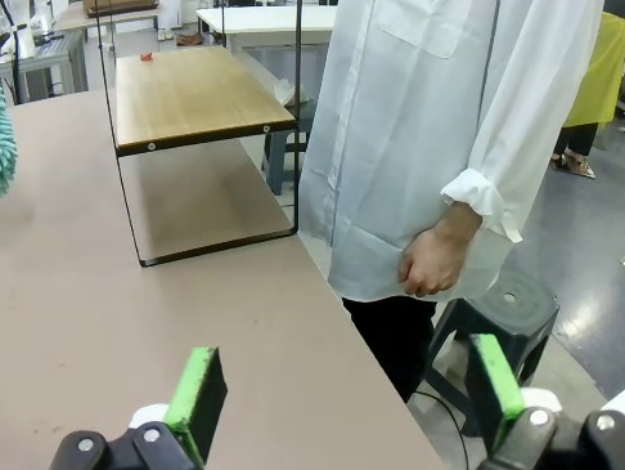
In camera coordinates, the white coat at (454, 92) has a depth of 55 cm.
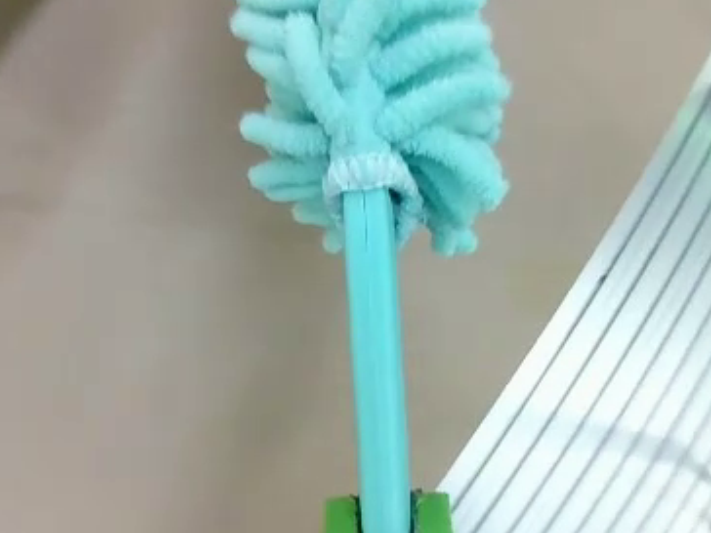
In camera coordinates, the spot at (653, 327) has a depth of 64 cm.
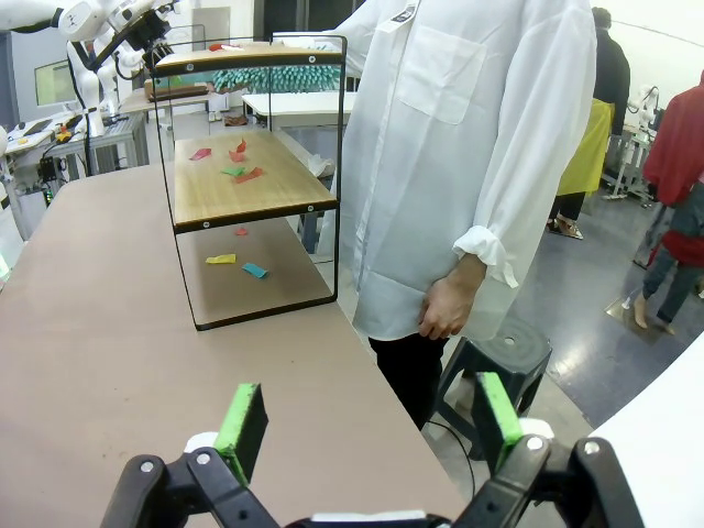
In camera coordinates, the spot at (101, 94) has a depth of 207 cm.
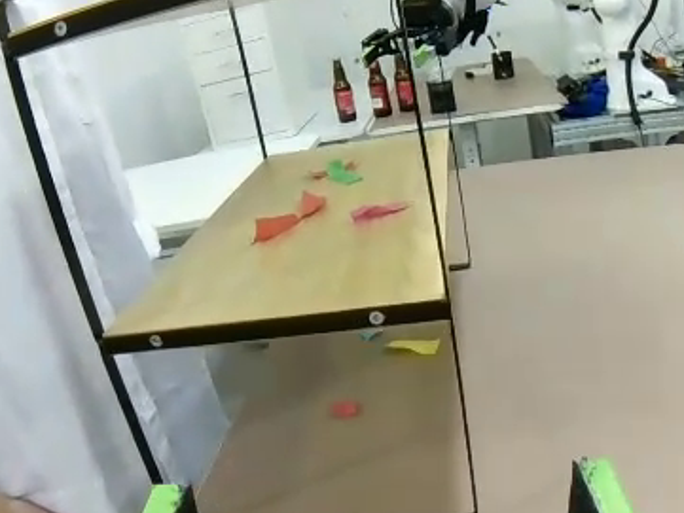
In camera coordinates, the shelf at (294, 264) has a depth of 43 cm.
